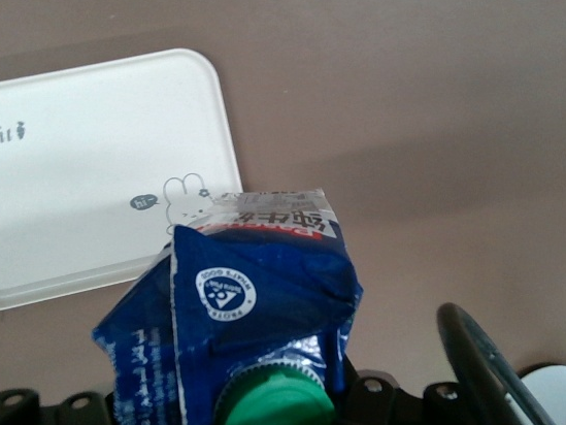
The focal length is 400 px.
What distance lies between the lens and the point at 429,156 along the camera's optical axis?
0.448m

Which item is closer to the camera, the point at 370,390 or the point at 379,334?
the point at 370,390

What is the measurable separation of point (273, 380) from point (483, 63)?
0.437 meters

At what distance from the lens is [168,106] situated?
385mm

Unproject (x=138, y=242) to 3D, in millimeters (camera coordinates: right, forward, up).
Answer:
(-154, 426, -32)

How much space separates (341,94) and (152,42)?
0.629 ft

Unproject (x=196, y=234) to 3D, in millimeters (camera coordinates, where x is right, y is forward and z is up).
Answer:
(-27, 124, -7)

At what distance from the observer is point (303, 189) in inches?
17.24

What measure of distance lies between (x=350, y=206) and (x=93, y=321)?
0.318m

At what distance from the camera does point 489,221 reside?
0.489 meters

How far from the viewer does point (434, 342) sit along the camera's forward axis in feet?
1.777

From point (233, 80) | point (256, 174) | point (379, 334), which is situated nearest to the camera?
point (233, 80)

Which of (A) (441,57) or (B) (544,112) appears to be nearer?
(A) (441,57)

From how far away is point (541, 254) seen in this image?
1.702 ft

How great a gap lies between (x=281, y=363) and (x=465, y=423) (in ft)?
0.152

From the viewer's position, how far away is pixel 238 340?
0.104 metres

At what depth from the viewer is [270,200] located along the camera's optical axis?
0.228 meters

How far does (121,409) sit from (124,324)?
0.067ft

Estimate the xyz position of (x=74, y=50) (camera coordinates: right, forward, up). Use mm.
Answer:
(-191, 360, 149)

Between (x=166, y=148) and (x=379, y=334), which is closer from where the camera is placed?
(x=166, y=148)

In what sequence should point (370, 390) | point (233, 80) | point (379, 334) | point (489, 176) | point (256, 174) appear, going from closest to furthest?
point (370, 390) < point (233, 80) < point (256, 174) < point (489, 176) < point (379, 334)

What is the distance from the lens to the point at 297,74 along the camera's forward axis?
396 millimetres

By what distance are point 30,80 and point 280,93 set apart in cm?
23.3
